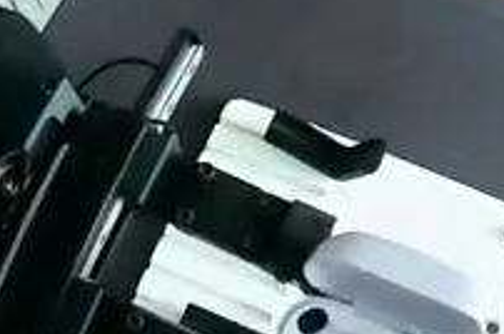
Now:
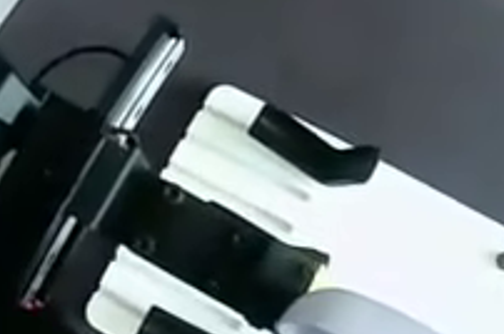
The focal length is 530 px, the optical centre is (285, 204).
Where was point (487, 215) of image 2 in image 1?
[492, 194]
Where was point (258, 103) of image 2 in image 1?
[269, 112]
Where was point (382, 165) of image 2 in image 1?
[389, 157]
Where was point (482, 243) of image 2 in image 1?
[490, 220]
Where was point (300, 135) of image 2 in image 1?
[311, 136]
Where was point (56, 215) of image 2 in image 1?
[107, 195]
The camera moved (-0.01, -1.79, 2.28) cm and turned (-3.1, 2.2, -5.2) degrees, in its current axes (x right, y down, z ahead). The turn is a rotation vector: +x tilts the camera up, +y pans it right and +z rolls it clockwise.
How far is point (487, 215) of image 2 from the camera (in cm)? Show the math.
Same point in image 1: (492, 194)
Lens distortion: too large to triangulate
Depth ~ 30.1 cm
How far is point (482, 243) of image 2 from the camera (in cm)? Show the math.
Same point in image 1: (490, 220)
Lens distortion: too large to triangulate
Depth ~ 29.1 cm
